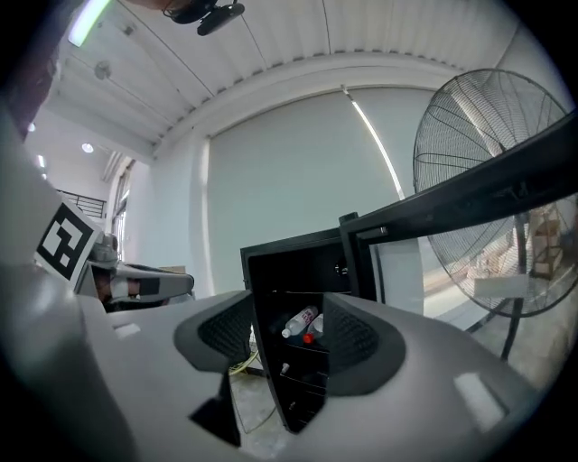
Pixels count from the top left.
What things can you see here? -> I can see an open dark cabinet with bottles inside, a large wire-caged fan, a black-and-white square marker, pale blinds and the dark jaws of a gripper.
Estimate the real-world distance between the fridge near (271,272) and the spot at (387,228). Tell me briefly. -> Just about 433 mm.
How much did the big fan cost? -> I can't tell what the fan cost from a photo.
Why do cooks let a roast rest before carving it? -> Resting lets the juices settle back through the meat, so less of them runs out when it's carved.
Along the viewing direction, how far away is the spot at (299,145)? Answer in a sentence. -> It's about 1191 mm away.
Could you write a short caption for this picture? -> A robot gripper faces an open dark cabinet in a bright, white-walled room.
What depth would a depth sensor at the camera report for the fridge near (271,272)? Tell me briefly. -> Around 506 mm.
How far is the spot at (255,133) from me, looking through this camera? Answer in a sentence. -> I'd estimate 1367 mm.
